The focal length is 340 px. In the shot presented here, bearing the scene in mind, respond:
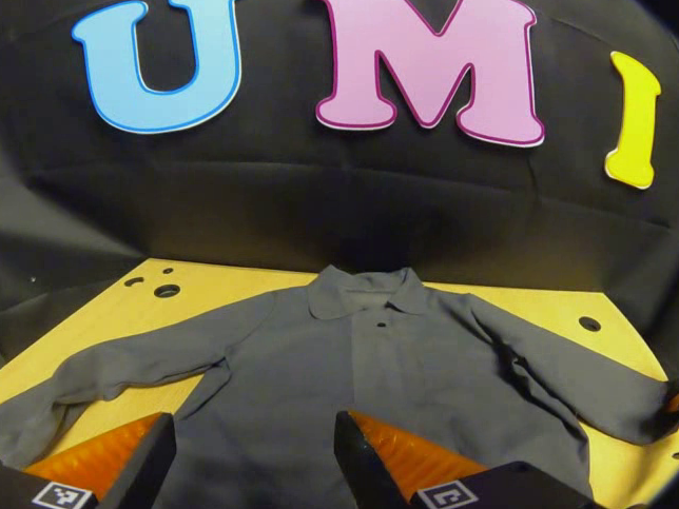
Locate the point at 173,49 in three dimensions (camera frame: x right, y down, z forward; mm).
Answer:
(-233, -381, 395)

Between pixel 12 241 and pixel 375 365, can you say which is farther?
pixel 12 241

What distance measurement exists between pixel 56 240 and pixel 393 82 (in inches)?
31.46

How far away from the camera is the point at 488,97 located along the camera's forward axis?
0.417 meters

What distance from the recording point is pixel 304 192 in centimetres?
54.9

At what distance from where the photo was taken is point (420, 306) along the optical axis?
0.565 metres

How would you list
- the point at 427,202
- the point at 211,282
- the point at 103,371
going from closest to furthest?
1. the point at 103,371
2. the point at 427,202
3. the point at 211,282

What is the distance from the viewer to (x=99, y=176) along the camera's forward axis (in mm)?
537

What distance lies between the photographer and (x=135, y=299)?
550 millimetres

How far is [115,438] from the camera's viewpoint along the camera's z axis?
0.096 m

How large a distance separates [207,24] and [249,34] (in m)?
0.073

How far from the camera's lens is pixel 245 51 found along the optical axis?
405 mm

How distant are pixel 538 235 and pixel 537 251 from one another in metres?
0.042

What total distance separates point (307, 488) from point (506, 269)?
56.2 centimetres

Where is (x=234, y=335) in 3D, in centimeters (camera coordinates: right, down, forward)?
(-14.8, 13.4, 45.5)

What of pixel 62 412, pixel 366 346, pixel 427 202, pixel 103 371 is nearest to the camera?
pixel 62 412

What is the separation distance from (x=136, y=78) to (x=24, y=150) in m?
0.378

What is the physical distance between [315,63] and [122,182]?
44.4 centimetres

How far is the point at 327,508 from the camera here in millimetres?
219

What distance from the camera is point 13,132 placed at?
446 mm

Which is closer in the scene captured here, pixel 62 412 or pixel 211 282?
pixel 62 412

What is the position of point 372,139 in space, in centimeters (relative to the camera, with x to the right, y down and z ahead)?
(5.7, -19.4, 48.1)

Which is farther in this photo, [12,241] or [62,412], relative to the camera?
[12,241]
